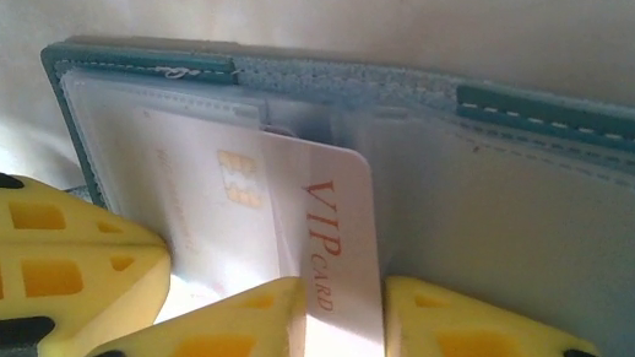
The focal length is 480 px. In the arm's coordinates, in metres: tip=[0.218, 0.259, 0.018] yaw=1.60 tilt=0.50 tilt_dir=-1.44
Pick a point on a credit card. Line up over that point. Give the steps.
Credit card: pixel (318, 185)
Where the gripper would land: (345, 299)
Error right in the image ≈ -0.005 m
Error up in the image ≈ 0.026 m
Image right, in the arm's axes = (cos(yaw), sin(yaw)) = (cos(1.60), sin(1.60)) = (-0.029, 1.000)
Image up, in the arm's axes = (-sin(yaw), cos(yaw)) = (-1.000, -0.029)
Move = error right × image right + error up × image up = -0.005 × (-0.029, 1.000) + 0.026 × (-1.000, -0.029) = (-0.026, -0.006) m
New position = tip + move = (0.218, 0.259) + (-0.026, -0.006) = (0.192, 0.253) m
Distance to move = √((-0.026)² + (-0.006)²) = 0.027 m
Lined up before moving (within 0.02 m)? 0.027 ≥ 0.02, so no
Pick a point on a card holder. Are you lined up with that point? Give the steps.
Card holder: pixel (563, 185)
Where the gripper would land: (345, 299)
Error right in the image ≈ 0.032 m
Error up in the image ≈ 0.035 m
Image right, in the arm's axes = (cos(yaw), sin(yaw)) = (cos(1.60), sin(1.60)) = (-0.029, 1.000)
Image up, in the arm's axes = (-sin(yaw), cos(yaw)) = (-1.000, -0.029)
Move = error right × image right + error up × image up = 0.032 × (-0.029, 1.000) + 0.035 × (-1.000, -0.029) = (-0.036, 0.031) m
New position = tip + move = (0.218, 0.259) + (-0.036, 0.031) = (0.182, 0.290) m
Distance to move = √((-0.036)² + 0.031²) = 0.048 m
Lined up (within 0.02 m)? 0.048 ≥ 0.02, so no
